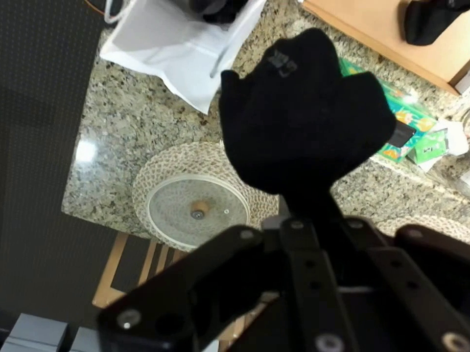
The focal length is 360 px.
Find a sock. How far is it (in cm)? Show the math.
Location: (309, 119)
Edge pixels: (229, 158), (372, 74)
Apparent span = sqrt((372 - 229)^2 + (158 - 74)^2) = 166 px
True span ≈ 6.6 cm
Distance = focal length * true span / apparent span = 360 * 6.6 / 166 = 14.3 cm
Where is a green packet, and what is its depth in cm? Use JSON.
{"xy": [413, 115], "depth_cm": 73.5}
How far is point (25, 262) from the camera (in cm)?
256.4
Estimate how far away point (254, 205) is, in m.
0.859
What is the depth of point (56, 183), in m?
2.089
